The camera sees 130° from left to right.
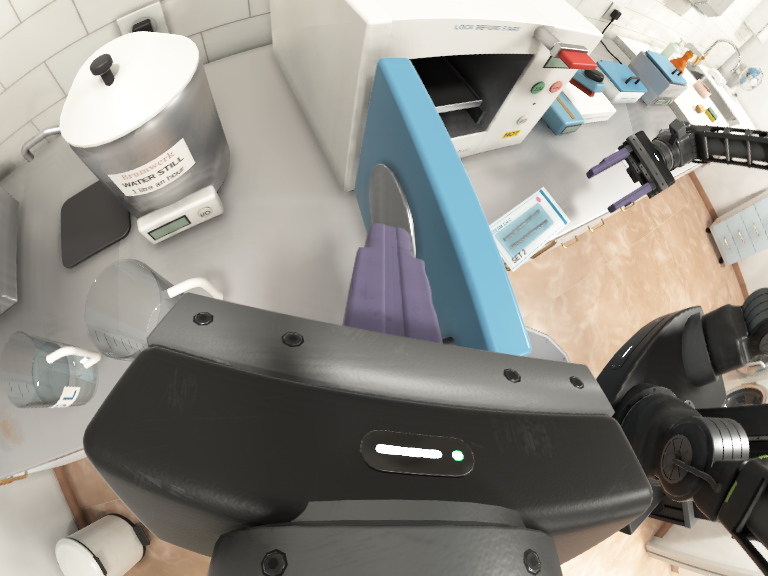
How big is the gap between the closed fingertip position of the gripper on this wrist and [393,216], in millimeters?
103

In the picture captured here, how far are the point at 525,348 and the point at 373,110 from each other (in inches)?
9.13

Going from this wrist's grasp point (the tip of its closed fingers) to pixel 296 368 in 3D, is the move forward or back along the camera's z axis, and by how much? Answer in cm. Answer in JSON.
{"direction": "back", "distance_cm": 12.3}

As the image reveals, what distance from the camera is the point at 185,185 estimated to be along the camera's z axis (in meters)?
0.364

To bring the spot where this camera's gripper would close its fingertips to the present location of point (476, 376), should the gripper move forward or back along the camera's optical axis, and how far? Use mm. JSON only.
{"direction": "back", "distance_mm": 113}

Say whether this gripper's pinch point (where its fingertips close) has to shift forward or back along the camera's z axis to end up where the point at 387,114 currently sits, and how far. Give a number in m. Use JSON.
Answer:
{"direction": "forward", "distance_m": 0.059}

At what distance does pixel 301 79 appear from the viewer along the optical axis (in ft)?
1.438

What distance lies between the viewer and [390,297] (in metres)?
0.114

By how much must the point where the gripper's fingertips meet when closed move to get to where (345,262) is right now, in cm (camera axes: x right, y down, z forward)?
(-5.3, -1.1, 27.0)

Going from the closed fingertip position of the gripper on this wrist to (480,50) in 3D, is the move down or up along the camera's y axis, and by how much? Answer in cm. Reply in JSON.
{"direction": "up", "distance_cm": 23.0}

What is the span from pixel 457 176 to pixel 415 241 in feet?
0.211

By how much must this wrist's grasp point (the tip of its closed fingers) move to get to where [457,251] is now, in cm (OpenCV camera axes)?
(4.2, 0.2, 0.9)

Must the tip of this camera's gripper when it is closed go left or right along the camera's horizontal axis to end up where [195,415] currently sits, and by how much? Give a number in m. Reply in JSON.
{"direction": "left", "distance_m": 0.030}

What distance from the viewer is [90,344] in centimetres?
35.7

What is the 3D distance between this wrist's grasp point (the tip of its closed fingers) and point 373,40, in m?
0.192

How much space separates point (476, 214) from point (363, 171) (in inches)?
7.69

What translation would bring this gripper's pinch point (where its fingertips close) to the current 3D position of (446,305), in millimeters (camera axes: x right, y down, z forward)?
(42, 35, 41)

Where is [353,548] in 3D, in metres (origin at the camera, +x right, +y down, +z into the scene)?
(-0.003, 0.029, 0.030)

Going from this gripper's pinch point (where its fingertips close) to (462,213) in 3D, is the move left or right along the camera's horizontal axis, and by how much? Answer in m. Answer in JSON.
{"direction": "right", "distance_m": 0.047}

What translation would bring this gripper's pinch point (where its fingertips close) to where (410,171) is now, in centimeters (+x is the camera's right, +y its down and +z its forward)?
(1.8, -5.9, 4.6)
